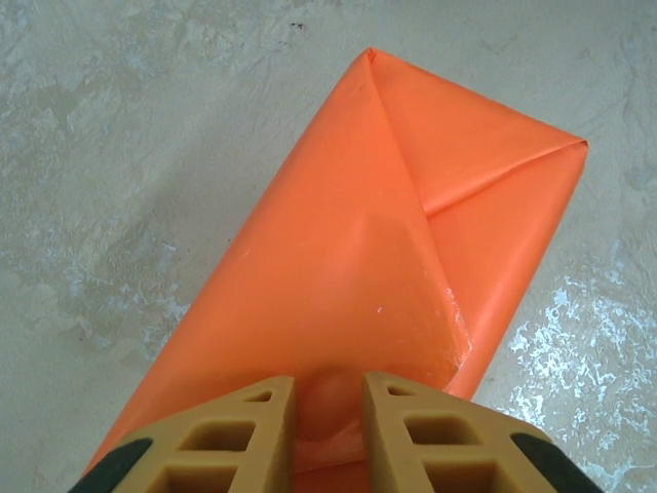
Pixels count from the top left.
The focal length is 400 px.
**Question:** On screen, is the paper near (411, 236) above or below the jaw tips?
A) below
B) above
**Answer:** B

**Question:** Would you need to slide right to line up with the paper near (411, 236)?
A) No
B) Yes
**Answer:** B

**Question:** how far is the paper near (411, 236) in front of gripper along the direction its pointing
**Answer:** 1.5 centimeters

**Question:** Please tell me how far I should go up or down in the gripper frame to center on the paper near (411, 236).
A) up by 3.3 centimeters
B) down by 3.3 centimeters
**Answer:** A

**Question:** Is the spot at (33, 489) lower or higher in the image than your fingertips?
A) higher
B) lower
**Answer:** B

